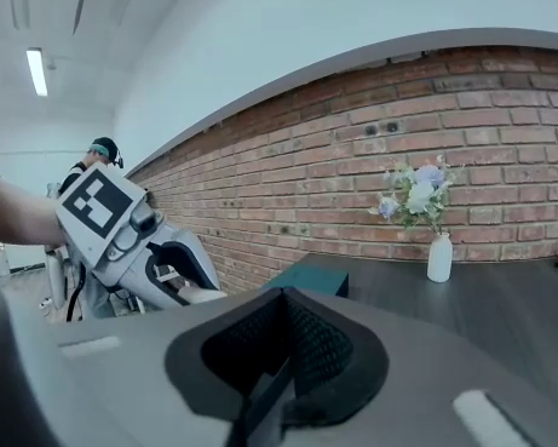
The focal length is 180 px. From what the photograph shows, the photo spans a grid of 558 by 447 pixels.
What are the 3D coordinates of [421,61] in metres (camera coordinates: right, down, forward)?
(0.446, -0.487, 0.337)

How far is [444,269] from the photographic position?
363 millimetres

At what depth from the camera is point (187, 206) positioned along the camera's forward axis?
4.165 feet

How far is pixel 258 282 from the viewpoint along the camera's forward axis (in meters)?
0.960

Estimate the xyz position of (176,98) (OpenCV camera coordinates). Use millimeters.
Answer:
(-682, -789, 929)

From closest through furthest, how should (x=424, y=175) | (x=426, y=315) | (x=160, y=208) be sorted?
(x=426, y=315) → (x=424, y=175) → (x=160, y=208)

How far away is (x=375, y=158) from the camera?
51.6 centimetres

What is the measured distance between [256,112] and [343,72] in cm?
42.5

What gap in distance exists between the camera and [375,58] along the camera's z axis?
380mm

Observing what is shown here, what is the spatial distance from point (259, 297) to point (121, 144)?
10.695 feet

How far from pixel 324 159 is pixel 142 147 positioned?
1.751 meters

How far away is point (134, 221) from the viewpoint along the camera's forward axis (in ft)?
0.510

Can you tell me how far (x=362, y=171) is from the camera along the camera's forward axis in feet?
1.809

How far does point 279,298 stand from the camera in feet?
0.337

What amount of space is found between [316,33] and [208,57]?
0.634 m

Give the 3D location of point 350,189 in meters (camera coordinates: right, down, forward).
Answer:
(0.245, -0.113, 0.590)

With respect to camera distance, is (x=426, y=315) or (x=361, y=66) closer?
(x=426, y=315)

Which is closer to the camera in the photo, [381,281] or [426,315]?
[426,315]

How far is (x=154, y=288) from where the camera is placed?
167 millimetres

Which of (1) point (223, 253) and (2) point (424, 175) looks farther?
(1) point (223, 253)

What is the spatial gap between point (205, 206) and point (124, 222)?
3.378 feet

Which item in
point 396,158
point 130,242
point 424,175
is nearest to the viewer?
point 130,242

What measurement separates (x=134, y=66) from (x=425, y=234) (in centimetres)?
341.2
